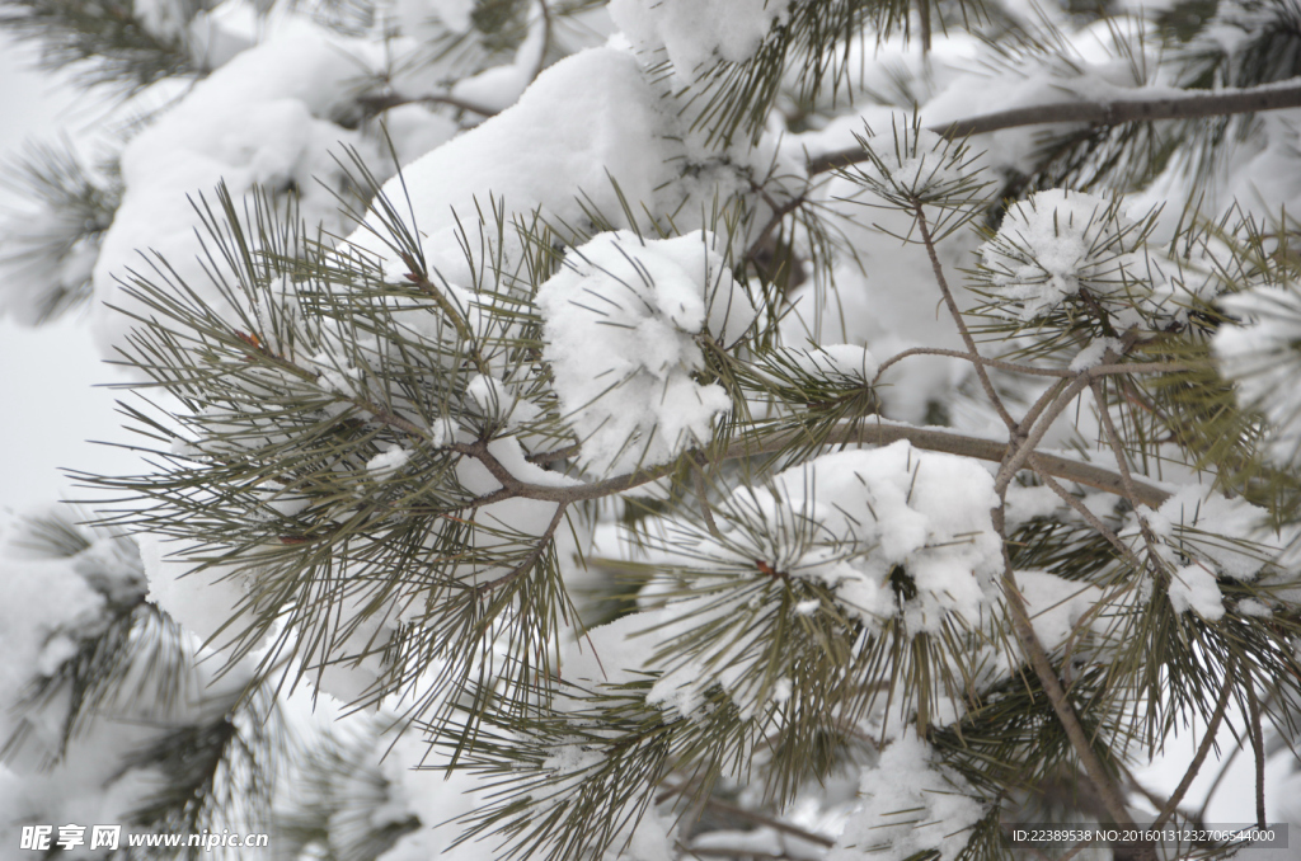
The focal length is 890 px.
The range from the camera to the curved branch at (x=837, y=436) is 50.5 centimetres.
The range from the camera to the snow clump at (x=640, y=344) is 40.4 centimetres.
The range from the camera to the brown twig at (x=959, y=316) is 51.7 centimetres.
The longest measurement of the brown twig at (x=959, y=316) is around 14.2 centimetres.
The physical width of the snow clump at (x=640, y=344) comes out to 10.6 centimetres.
